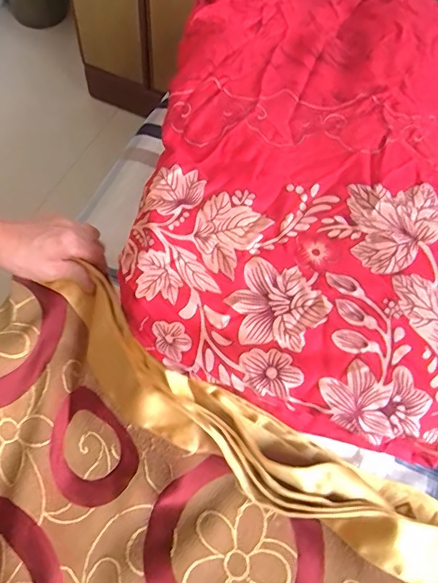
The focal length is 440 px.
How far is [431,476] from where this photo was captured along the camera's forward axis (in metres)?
0.493

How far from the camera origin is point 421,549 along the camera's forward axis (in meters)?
0.369

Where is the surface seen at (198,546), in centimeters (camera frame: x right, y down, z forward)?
(-1.9, 24.1, 39.1)

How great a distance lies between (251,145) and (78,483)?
0.369m

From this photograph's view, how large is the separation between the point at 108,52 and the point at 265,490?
1.200 meters

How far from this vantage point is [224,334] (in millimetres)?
351

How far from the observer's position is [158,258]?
1.215ft

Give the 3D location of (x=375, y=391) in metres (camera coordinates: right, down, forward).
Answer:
(0.114, 0.075, 0.323)

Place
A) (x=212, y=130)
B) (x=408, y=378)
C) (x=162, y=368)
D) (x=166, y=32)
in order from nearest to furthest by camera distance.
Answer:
(x=408, y=378) < (x=162, y=368) < (x=212, y=130) < (x=166, y=32)

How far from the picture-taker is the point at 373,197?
38.9 cm

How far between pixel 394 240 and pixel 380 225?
0.057 feet

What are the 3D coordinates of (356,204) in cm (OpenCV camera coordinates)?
(11.6, -7.3, 39.1)

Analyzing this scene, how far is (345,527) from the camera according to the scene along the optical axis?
0.392 metres

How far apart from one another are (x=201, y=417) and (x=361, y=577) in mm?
214

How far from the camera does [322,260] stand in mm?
372

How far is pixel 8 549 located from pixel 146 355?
219 mm

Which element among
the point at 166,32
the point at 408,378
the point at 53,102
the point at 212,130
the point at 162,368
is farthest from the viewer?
the point at 53,102

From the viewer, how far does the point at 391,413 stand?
1.046 feet

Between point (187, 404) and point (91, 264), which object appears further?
point (91, 264)

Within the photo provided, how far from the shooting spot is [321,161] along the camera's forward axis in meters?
0.418

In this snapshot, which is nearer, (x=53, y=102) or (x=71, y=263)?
(x=71, y=263)

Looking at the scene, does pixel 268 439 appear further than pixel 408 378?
Yes

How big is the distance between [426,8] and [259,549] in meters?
0.588
